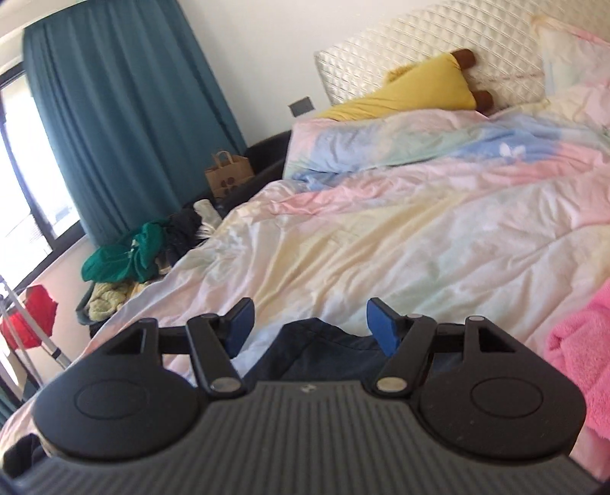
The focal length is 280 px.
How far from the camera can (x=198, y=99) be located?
173.8cm

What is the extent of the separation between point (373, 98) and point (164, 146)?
4.462 feet

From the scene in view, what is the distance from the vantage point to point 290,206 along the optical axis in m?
0.78

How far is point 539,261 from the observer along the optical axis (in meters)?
0.26

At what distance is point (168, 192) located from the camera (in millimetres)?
1608

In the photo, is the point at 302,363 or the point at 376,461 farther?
the point at 302,363

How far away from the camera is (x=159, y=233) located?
49.81 inches

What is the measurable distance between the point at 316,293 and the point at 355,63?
107.1cm

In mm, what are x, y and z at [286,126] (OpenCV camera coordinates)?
(-157, -691, 1698)

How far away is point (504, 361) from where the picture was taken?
0.182 feet

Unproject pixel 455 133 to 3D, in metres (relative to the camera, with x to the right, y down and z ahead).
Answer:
(0.370, -0.261, 0.628)

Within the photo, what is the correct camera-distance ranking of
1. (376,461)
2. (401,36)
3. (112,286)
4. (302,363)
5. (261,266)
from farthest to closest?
(112,286), (401,36), (261,266), (302,363), (376,461)

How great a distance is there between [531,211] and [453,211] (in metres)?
0.13

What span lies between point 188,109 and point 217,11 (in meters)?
0.73

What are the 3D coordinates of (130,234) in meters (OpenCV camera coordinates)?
(-1.062, -0.006, 1.435)

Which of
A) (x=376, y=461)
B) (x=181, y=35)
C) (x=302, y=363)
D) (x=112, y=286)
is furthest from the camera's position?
(x=181, y=35)

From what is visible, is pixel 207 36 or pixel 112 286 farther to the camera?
pixel 207 36

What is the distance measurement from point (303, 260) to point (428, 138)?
1.521 feet

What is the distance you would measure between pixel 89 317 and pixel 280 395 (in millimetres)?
1635

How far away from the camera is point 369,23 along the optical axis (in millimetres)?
985

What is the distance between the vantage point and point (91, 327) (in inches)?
43.91

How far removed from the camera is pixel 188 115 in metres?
1.71

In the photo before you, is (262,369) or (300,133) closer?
(262,369)
